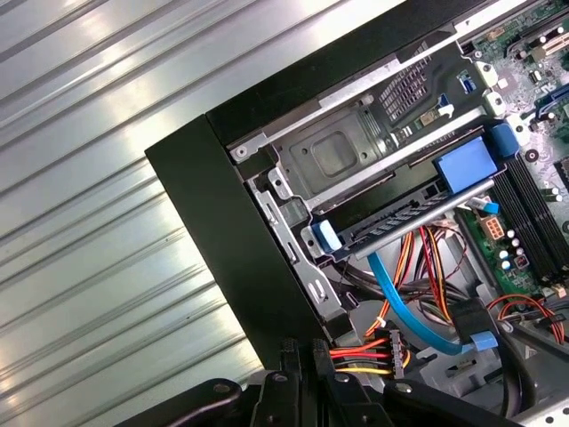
As far as I can tell, the black connector @ [396, 342] is 17.0 centimeters from the camera.
Measured from the camera, the disk @ [409, 216] is 19.7 centimeters away.
Between the spot at [452, 213] and the disk @ [409, 216], the distance is 16.3 centimeters.
Compared with the spot at [276, 88], the spot at [315, 148] is farther from the lens by 17.0 centimeters.
Of the spot at [324, 304] and the spot at [17, 143], the camera is farther from the spot at [17, 143].
